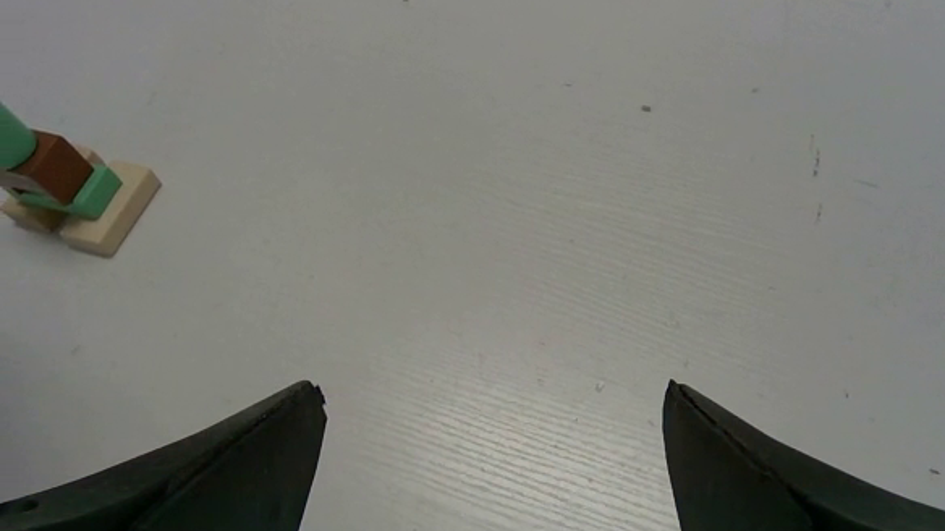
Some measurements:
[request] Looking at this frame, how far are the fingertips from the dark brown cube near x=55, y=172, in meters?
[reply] roughly 0.349 m
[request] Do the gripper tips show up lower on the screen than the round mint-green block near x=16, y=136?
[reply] yes
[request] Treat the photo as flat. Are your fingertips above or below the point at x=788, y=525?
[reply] above
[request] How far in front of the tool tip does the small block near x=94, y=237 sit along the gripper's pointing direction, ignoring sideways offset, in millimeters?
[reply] roughly 199 mm
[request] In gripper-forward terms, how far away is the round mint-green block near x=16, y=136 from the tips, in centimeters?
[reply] roughly 21.1 cm
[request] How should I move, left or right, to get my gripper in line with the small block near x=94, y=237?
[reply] left
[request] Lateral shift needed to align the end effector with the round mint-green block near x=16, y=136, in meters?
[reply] left: 0.266 m
